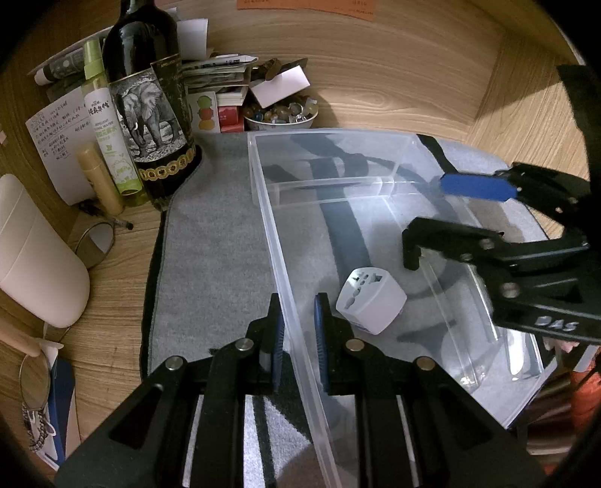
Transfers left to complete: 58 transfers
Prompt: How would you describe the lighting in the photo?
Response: The scene is well lit, with visible shadows cast across the work surface.

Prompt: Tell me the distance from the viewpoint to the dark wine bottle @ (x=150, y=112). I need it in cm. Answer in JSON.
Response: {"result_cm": 13.7}

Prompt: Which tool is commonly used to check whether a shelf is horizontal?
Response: A spirit level.

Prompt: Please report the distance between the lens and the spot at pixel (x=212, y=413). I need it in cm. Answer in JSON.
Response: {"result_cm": 4.6}

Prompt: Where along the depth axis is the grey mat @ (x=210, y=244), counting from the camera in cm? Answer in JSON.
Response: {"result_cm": 19.9}

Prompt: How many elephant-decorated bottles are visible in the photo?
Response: One.

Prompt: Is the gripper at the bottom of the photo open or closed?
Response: It is open.

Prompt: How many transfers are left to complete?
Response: There are 58 transfers left to complete.

